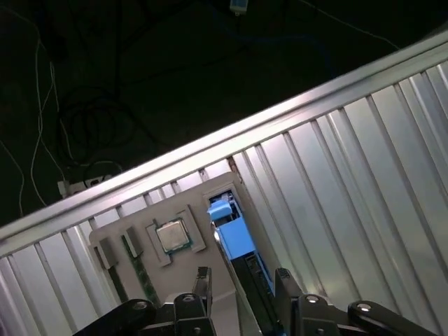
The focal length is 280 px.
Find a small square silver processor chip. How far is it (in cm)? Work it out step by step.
Position in the image: (173, 236)
Opposite edges: (167, 222), (178, 248)
Size in the image = sqrt((178 - 167)^2 + (248 - 222)^2) = 28 px
Physical size ≈ 3.5 cm
Depth = focal length * physical size / size in the image = 280 * 3.5 / 28 = 35.0 cm
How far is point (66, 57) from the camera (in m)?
1.201
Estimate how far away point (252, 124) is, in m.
0.362
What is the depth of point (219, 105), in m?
1.198
